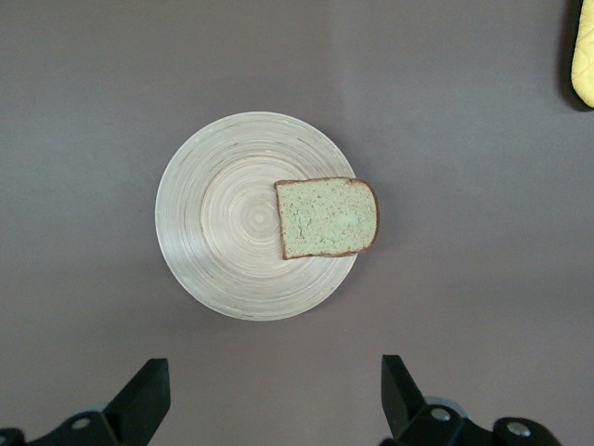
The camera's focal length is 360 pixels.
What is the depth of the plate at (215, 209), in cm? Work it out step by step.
Physical size ≈ 30.1 cm
Edge pixels: (252, 112), (257, 319)
Size in the image = sqrt((257 - 252)^2 + (319 - 112)^2) = 207 px
Distance = focal length * physical size / size in the image = 360 * 30.1 / 207 = 52.3 cm
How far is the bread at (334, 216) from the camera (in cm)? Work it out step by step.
Physical size ≈ 14.0 cm
Edge pixels: (280, 220), (378, 214)
Size in the image = sqrt((378 - 280)^2 + (220 - 214)^2) = 98 px
Distance = focal length * physical size / size in the image = 360 * 14.0 / 98 = 51.4 cm
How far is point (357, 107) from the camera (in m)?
0.53
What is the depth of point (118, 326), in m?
0.58
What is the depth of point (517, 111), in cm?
52.1
